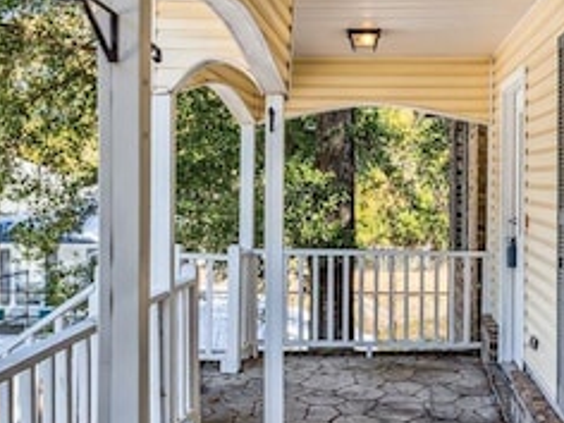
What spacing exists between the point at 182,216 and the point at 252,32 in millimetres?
6069

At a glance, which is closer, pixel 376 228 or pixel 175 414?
pixel 175 414

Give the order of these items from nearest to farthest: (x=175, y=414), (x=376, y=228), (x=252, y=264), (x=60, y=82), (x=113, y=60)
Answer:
(x=113, y=60)
(x=175, y=414)
(x=252, y=264)
(x=60, y=82)
(x=376, y=228)

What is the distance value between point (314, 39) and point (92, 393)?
11.1 feet

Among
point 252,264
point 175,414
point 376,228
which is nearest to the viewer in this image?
point 175,414

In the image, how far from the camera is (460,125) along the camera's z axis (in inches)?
277

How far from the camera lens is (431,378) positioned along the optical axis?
18.4ft

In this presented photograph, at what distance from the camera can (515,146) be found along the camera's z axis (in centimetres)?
515

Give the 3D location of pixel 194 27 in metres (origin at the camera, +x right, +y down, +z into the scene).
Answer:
(-0.48, -1.08, 3.88)

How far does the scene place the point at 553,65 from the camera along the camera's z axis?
148 inches

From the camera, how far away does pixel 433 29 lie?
4855mm

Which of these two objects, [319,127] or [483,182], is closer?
[483,182]

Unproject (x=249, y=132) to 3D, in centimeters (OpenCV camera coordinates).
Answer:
(-24, -72, 597)

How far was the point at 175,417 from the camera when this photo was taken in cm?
418

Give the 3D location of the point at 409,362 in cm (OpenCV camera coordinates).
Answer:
(125, 141, 612)

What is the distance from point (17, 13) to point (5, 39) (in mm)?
305

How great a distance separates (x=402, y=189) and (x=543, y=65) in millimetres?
8650

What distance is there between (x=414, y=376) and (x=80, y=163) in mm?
4497

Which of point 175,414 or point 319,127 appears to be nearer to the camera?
point 175,414

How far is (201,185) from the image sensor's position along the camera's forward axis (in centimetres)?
878

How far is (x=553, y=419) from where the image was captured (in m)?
3.48

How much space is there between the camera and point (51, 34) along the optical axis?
7507 millimetres

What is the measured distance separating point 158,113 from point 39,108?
411 centimetres
